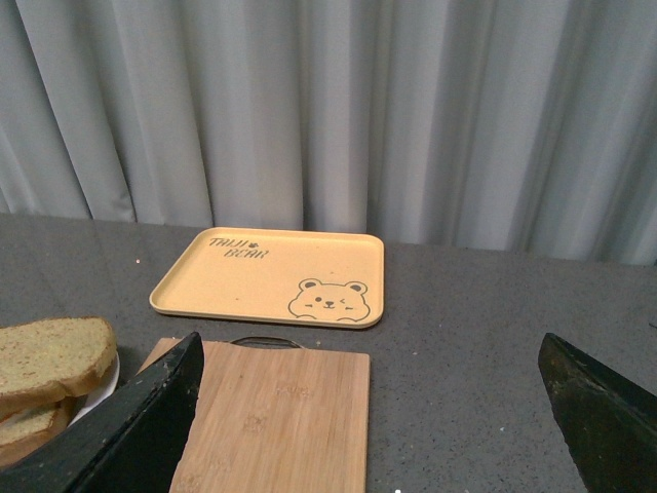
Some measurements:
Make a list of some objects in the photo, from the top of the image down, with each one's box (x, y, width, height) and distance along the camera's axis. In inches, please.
gray curtain: [0, 0, 657, 264], 22.5 in
yellow bear tray: [150, 228, 234, 101], 23.4 in
bread slice: [0, 317, 116, 99], 14.0 in
wooden cutting board: [170, 341, 200, 152], 14.3 in
bread slice: [0, 397, 76, 71], 12.9 in

